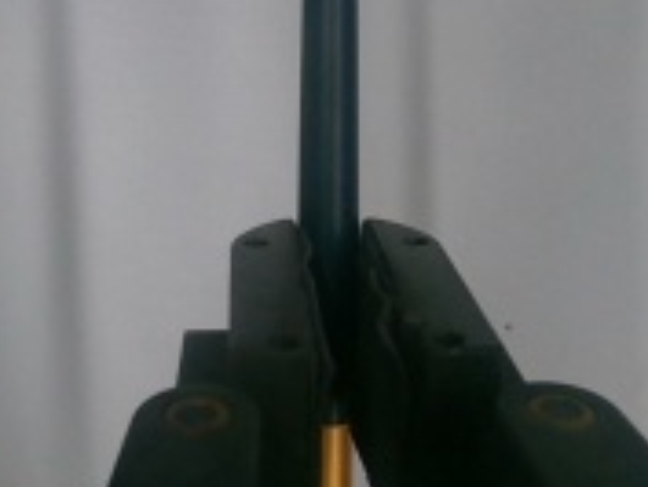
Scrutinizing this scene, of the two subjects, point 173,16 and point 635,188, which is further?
point 635,188

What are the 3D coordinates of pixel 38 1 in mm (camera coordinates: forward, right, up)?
(198, -73, 62)

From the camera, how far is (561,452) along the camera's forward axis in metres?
0.06

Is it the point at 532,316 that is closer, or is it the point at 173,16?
the point at 173,16

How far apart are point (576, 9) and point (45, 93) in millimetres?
141

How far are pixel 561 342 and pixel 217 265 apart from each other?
97 mm

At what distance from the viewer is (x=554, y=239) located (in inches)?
8.71

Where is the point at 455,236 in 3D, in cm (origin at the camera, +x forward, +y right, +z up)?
(21.8, 3.5, 0.2)

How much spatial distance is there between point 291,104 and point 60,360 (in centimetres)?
9.2

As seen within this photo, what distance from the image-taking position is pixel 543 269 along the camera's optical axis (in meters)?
0.22

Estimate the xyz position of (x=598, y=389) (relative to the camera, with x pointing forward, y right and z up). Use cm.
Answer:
(22.7, 7.6, -4.1)

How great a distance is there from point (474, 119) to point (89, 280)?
111mm

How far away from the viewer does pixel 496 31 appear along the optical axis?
21.3 centimetres

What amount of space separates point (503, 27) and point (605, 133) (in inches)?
1.57

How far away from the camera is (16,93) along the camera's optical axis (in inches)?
7.85

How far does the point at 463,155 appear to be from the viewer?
0.22 m

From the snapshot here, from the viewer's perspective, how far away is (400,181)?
21.5 cm

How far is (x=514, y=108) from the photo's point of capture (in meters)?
0.22

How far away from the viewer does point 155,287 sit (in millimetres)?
209

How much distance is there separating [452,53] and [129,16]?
0.278 feet
